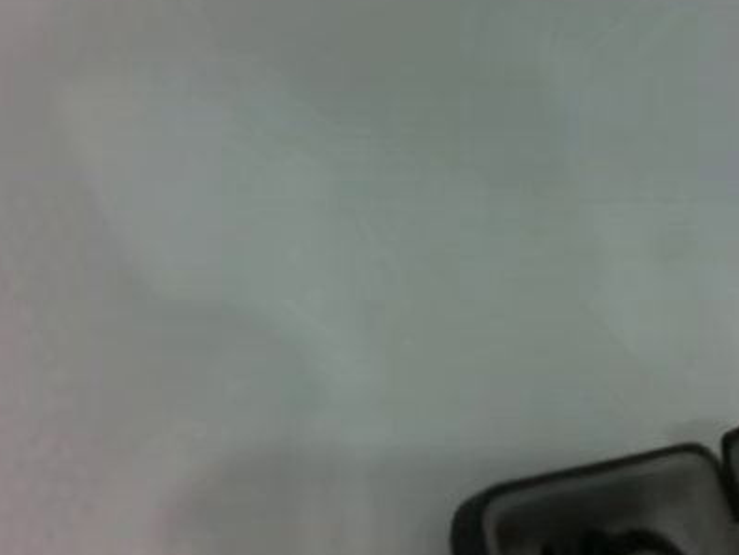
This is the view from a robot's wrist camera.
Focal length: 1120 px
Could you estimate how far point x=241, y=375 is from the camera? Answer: Somewhere near 10.1 in.
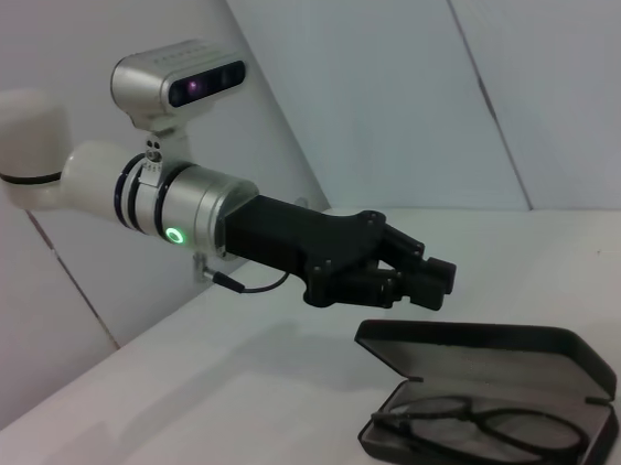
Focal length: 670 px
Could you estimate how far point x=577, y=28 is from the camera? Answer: Somewhere near 21.4 in.
